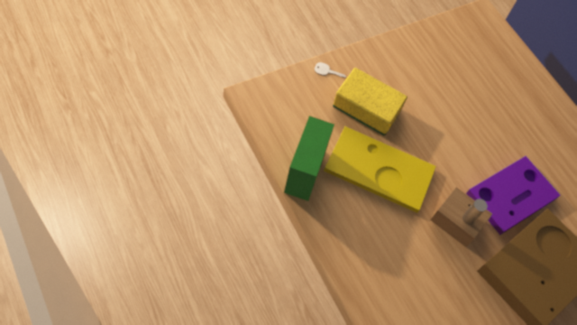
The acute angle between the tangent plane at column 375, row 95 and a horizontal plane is 0°.
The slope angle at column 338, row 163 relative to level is 0°.
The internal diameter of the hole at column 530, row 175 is 1 in.
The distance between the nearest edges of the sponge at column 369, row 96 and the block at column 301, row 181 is 3 in.
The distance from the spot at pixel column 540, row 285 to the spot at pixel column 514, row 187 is 7 in.
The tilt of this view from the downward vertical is 30°.
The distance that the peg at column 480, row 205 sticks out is 2 in.
